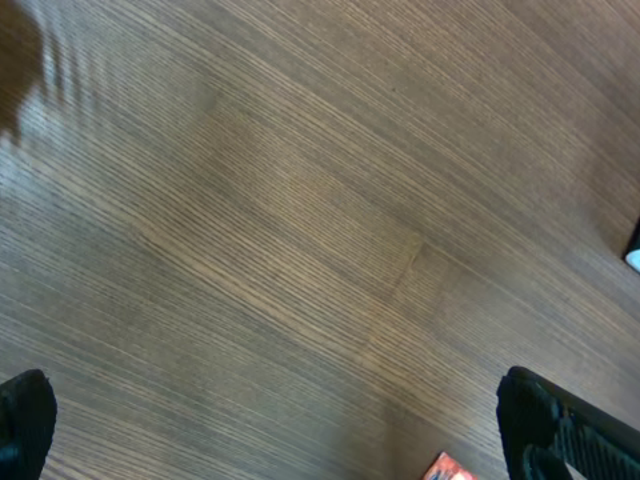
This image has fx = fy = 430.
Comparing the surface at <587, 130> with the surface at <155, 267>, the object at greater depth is the surface at <587, 130>.
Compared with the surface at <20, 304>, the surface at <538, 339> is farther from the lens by 5 inches.
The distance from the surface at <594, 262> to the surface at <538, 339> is 3 inches.
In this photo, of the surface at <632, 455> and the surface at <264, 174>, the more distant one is the surface at <264, 174>.
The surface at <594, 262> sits 14 inches from the camera.
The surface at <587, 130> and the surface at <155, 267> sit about 13 inches from each other.
